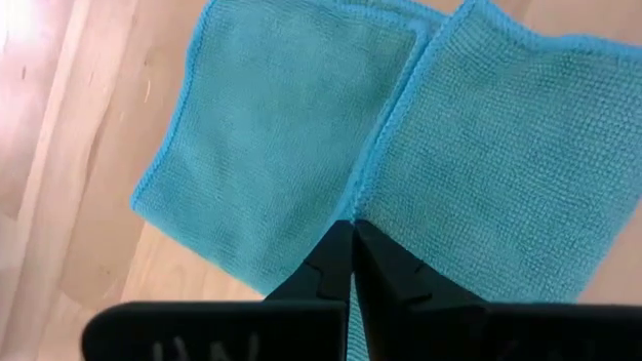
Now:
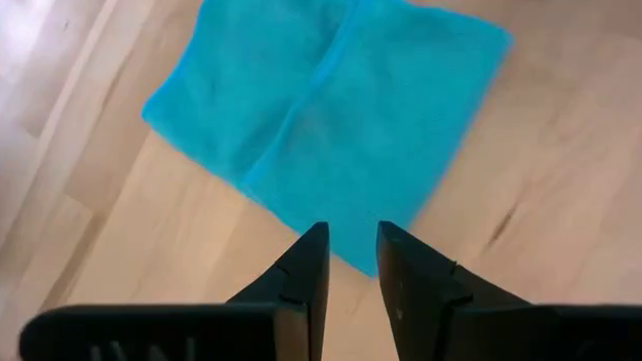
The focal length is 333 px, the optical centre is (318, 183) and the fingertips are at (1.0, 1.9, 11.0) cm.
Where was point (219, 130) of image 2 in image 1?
[236, 221]
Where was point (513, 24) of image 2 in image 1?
out of view
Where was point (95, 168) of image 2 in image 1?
[90, 260]
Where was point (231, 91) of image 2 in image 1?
[246, 167]
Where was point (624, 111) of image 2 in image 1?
out of view
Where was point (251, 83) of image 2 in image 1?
[274, 155]
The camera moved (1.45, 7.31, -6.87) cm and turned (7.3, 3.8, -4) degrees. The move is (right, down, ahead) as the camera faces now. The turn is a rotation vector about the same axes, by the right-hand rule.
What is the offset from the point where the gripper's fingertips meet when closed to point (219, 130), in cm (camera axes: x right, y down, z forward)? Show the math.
Match in image 1: (236, 221)
Lens distortion: small
Without the rotation = (236, 221) rotated by (-7.3, -3.8, 4) degrees = (206, 259)
Parallax in y = 259 - 130 = 129 px
Pixels from centre = 259 - 183 = 76 px
Depth = (focal length × move down - pixels from centre × move ahead) / parallax = (333 × 7.31 - 76 × (-6.87)) / 129 = (2434.23 - (-522.12)) / 129 = 2956.35 / 129 = 22.9 cm
Right of the camera = (x - centre x) × depth / focal length = (219 - 318) × 22.9 / 333 = -6.8 cm
Down from the camera = (y - centre y) × depth / focal length = (130 - 183) × 22.9 / 333 = -3.6 cm
Offset = (right, down, depth) - fingertips = (-6.8, -3.6, 22.9) - (1.0, 1.9, 11.0) = (-7.8, -5.5, 11.9) cm
Between the fingers? no
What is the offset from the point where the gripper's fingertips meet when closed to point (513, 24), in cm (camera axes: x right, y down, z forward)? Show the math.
Match in image 1: out of view, so can't triangulate
Estimated depth ≈ 19.8 cm
Right of the camera ≈ 11.7 cm
Down from the camera ≈ -9.6 cm
Offset = (right, down, depth) - fingertips = (11.7, -9.6, 19.8) - (1.0, 1.9, 11.0) = (10.7, -11.5, 8.8) cm
Between the fingers? no
